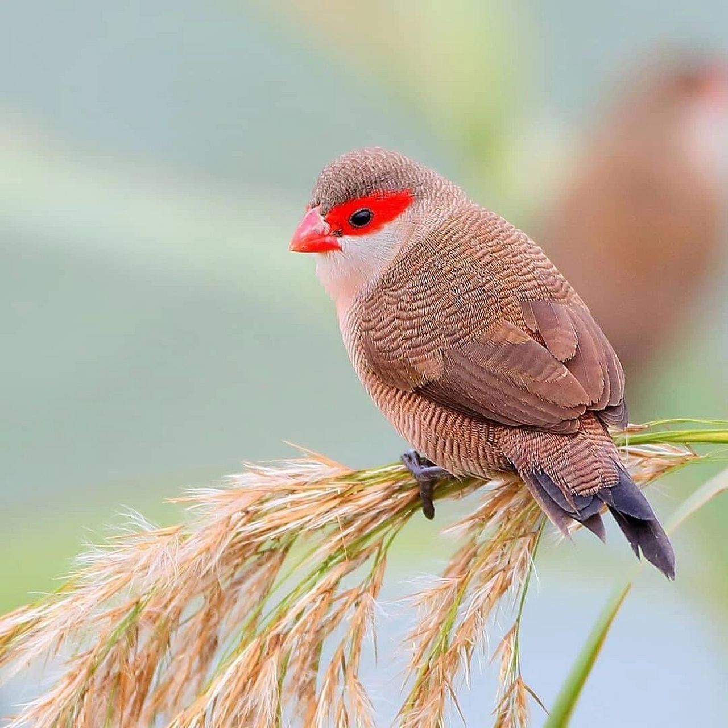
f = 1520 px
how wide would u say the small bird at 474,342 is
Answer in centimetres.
around 4.0 centimetres

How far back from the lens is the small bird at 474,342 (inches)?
around 10.6 inches

